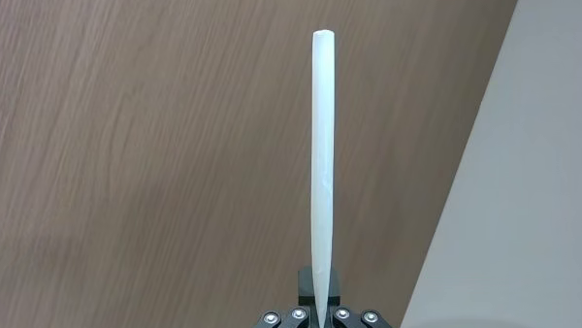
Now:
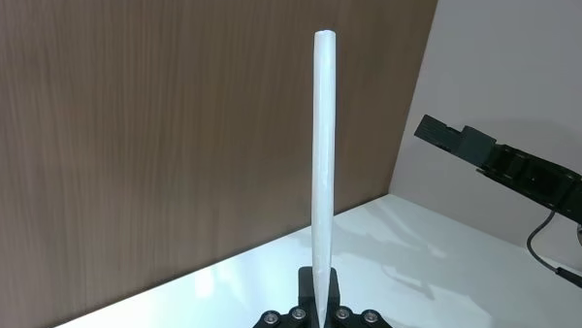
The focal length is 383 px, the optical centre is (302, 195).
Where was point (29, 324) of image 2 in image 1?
out of view
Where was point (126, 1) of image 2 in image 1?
[163, 201]
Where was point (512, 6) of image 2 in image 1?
[517, 217]
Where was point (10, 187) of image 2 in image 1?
out of view
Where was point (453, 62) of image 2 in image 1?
[459, 256]
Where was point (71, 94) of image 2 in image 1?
[79, 286]
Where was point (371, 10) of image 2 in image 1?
[387, 206]
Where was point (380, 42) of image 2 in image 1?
[392, 233]
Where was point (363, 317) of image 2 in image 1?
on the gripper
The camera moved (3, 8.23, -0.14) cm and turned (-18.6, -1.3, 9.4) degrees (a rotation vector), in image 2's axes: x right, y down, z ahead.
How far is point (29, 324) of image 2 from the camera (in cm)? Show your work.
Match in image 1: out of view, so can't triangulate
Depth by eye ≈ 35.6 cm
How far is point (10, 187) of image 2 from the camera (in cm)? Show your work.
Match in image 1: out of view, so can't triangulate
Depth by eye ≈ 30.3 cm
